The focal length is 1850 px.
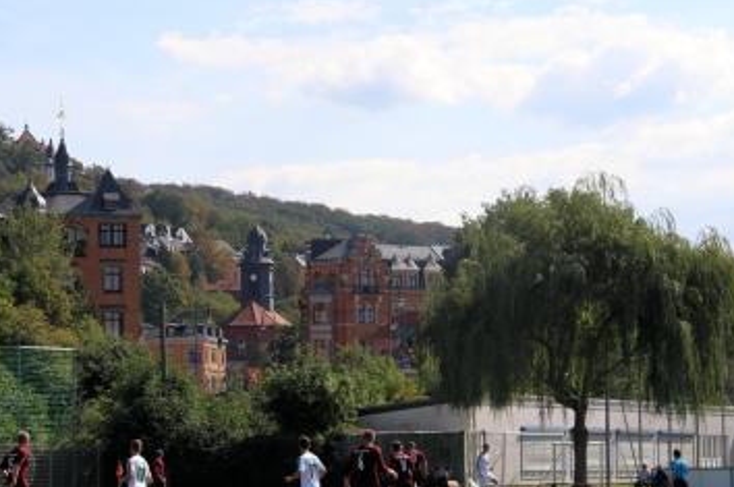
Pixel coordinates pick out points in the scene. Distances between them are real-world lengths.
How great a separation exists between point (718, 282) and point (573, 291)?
5.62m

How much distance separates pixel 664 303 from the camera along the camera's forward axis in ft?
224

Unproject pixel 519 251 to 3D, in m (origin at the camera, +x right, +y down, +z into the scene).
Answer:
(5.79, 0.31, 70.14)

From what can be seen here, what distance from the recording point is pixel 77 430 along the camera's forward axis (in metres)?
76.4

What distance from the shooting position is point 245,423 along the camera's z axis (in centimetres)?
7496

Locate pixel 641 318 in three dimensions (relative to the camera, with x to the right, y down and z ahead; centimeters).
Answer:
(1031, 280, 6905)

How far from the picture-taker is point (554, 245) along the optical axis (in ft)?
230

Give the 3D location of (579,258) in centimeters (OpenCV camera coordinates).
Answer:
(802, 55, 6955)

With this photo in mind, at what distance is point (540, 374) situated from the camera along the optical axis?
70.7 m

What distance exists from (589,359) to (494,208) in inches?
290

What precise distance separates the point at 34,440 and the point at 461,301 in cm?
1820

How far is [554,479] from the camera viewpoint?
77.0 m

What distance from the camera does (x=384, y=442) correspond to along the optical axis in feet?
247

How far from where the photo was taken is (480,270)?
70690 mm

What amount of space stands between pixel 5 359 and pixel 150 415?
20.1 ft

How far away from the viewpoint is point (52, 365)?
75.9m

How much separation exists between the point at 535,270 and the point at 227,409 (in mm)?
14503

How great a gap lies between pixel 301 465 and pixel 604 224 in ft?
132
